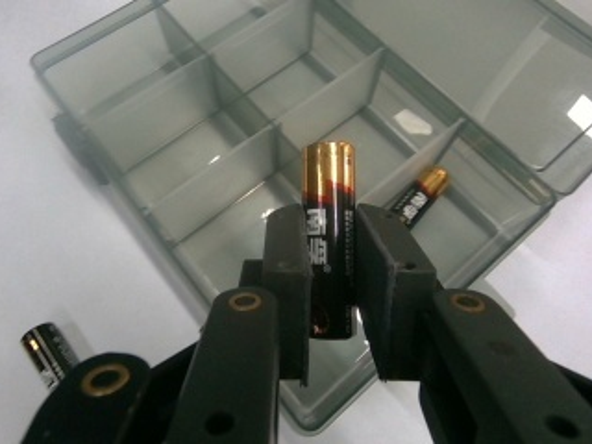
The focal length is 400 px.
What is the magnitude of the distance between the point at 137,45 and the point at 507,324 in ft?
0.698

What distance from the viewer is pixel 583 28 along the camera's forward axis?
9.27 inches

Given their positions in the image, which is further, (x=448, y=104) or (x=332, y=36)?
(x=332, y=36)

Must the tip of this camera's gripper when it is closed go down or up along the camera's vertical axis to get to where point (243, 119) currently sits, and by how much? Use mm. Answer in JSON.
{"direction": "up", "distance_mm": 57}

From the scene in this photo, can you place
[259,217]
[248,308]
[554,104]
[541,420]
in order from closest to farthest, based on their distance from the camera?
[541,420], [248,308], [259,217], [554,104]

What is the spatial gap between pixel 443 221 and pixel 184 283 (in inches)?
5.02

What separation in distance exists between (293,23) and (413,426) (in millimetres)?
197

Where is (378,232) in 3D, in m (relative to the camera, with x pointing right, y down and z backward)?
(0.018, 0.002, -0.086)

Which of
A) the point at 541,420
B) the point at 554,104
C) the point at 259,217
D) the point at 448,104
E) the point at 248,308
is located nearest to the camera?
the point at 541,420

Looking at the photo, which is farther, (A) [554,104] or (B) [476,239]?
(A) [554,104]

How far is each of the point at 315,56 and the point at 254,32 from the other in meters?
0.050

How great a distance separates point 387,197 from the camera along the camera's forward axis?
179 mm

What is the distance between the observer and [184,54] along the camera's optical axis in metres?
0.206

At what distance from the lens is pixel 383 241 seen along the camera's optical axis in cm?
8.2

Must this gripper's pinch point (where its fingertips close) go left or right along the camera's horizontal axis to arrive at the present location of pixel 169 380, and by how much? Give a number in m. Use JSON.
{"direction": "left", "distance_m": 0.028}

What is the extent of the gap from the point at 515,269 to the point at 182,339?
0.157m

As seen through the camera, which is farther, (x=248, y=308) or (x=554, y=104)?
(x=554, y=104)

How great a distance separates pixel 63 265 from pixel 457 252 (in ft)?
0.615

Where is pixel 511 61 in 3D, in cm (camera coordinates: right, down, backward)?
(12.2, -9.1, -22.8)

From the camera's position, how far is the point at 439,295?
0.238 ft

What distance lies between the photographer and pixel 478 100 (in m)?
0.219

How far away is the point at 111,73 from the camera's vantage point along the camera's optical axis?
0.683ft

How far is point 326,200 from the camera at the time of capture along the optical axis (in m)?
0.099

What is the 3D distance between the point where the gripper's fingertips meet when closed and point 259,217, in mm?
88

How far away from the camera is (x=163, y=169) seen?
0.675ft

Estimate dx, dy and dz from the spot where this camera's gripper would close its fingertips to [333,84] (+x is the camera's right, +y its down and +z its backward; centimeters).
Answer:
(0.9, -6.6, -6.2)

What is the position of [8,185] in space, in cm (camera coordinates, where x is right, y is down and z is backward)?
(-14.7, -1.9, -20.3)
